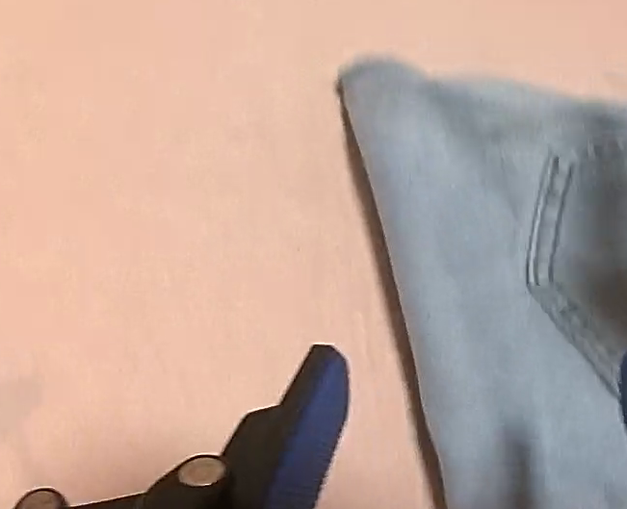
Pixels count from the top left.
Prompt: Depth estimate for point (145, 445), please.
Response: approximately 7.0in

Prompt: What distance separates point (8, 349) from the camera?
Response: approximately 7.3in

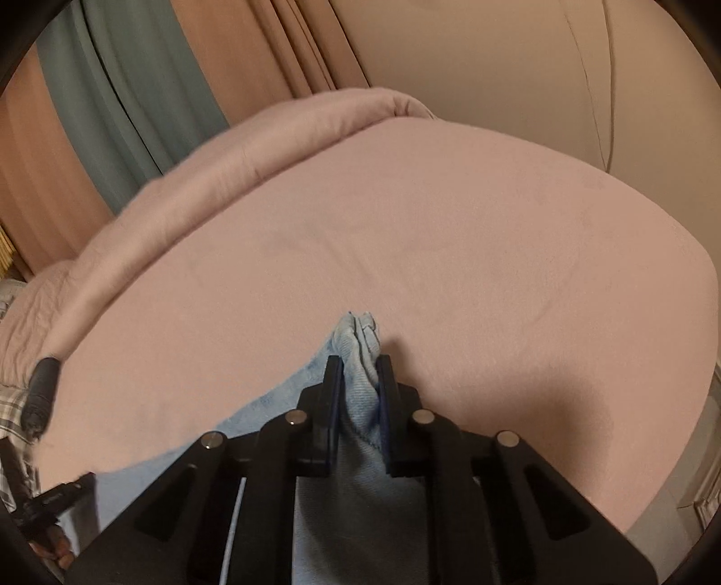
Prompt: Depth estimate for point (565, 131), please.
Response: approximately 18.2in

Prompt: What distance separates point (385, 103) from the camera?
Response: approximately 20.1in

